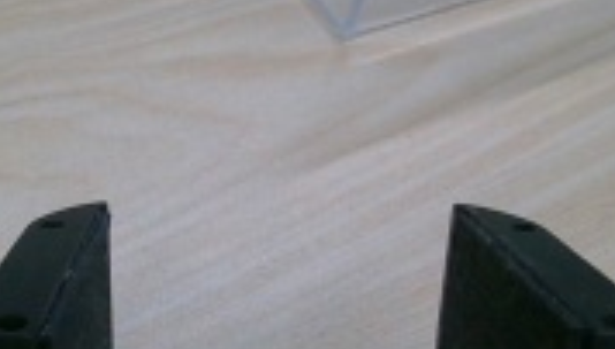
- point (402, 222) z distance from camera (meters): 0.166
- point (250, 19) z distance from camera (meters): 0.197
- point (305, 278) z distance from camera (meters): 0.152
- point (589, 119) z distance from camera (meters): 0.198
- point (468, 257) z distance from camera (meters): 0.100
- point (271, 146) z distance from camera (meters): 0.172
